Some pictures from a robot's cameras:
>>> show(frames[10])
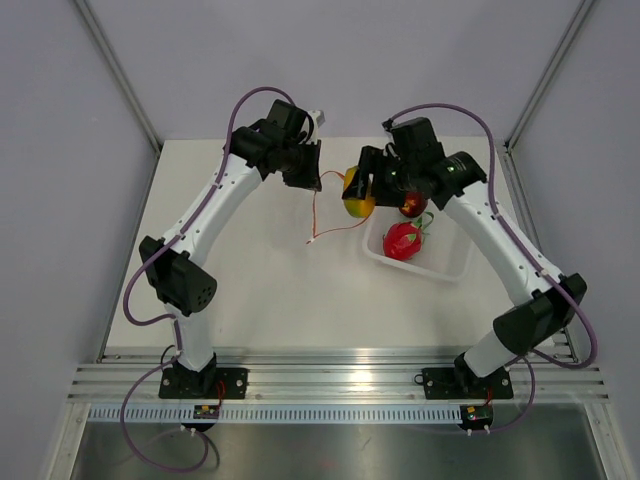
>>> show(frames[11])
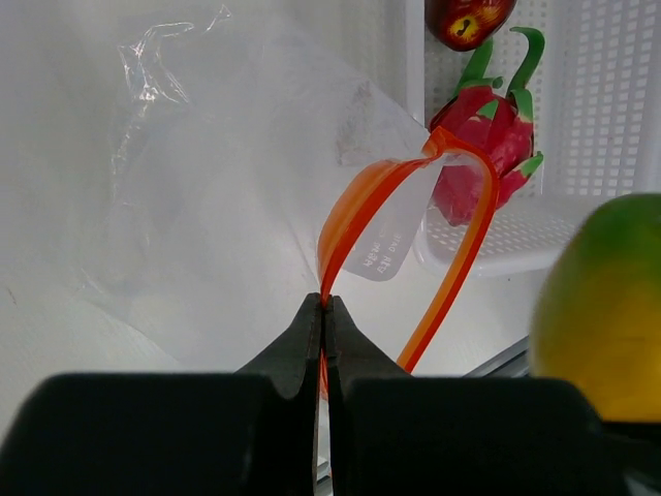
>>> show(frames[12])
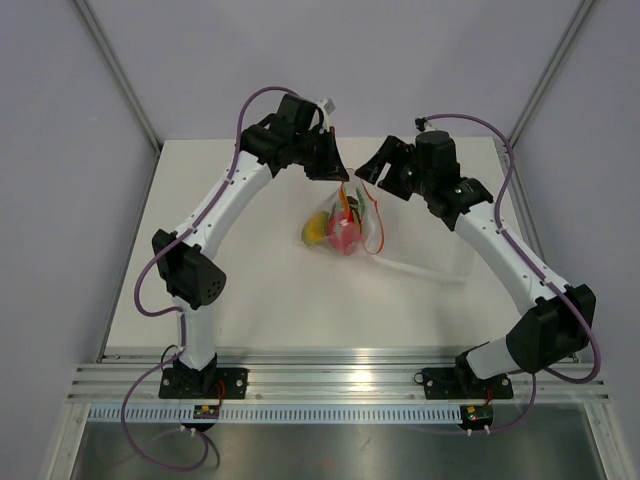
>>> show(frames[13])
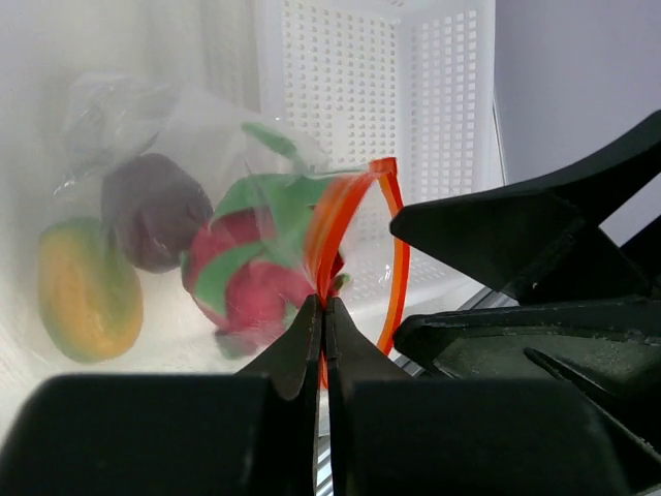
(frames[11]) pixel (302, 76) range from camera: 36.2 cm
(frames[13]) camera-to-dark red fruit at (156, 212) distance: 34.7 cm
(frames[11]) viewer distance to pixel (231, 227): 37.1 cm
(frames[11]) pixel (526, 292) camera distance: 50.2 cm
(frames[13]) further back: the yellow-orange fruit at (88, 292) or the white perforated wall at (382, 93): the white perforated wall
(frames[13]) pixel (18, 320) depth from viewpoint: 31.0 cm
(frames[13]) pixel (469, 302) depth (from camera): 63.8 cm
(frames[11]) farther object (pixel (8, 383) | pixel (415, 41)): pixel (8, 383)
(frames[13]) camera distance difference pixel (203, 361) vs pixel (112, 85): 7.8 cm
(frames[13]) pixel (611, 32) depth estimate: 51.4 cm
